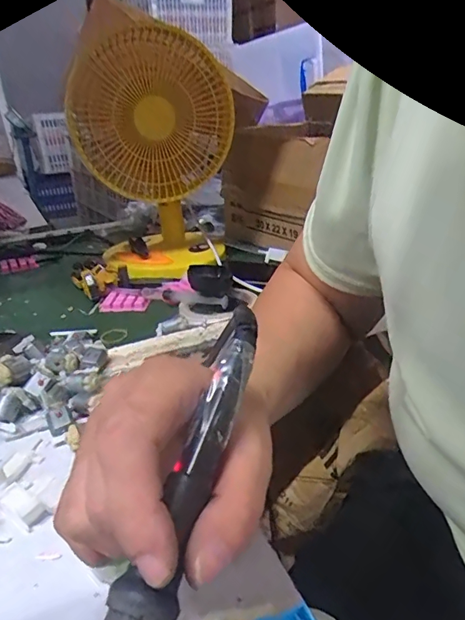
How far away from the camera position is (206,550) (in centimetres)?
15.4

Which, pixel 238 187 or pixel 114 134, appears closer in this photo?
pixel 114 134

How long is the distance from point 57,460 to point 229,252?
0.473m

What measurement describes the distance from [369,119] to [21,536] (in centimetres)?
33.4

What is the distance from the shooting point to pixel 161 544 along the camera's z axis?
0.468 ft

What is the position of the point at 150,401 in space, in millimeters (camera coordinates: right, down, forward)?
(-29, 32, 166)

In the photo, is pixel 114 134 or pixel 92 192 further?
pixel 92 192

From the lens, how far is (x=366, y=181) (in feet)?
0.944

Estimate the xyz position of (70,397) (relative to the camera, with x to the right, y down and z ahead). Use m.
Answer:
(-0.143, 0.078, 0.417)

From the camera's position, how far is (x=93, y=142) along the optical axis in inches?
23.65

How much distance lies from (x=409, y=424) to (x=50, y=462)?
0.263m

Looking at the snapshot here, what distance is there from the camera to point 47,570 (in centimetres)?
27.8

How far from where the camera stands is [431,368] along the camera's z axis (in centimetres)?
21.4

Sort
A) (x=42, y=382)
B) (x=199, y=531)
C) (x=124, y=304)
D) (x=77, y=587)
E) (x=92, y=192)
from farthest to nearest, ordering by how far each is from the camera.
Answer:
(x=92, y=192) > (x=124, y=304) > (x=42, y=382) > (x=77, y=587) > (x=199, y=531)

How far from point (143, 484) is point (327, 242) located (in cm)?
22.9

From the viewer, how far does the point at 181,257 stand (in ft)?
2.355

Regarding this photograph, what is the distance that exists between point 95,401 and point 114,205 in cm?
148.1

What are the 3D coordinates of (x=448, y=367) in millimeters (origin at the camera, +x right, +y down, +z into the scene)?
(94, 25, 205)

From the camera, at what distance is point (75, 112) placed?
1.940 ft

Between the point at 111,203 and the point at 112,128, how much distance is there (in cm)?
118.5

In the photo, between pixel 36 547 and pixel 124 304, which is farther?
pixel 124 304

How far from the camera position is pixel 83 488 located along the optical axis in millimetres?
181

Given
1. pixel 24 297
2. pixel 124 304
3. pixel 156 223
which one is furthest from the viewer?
pixel 156 223
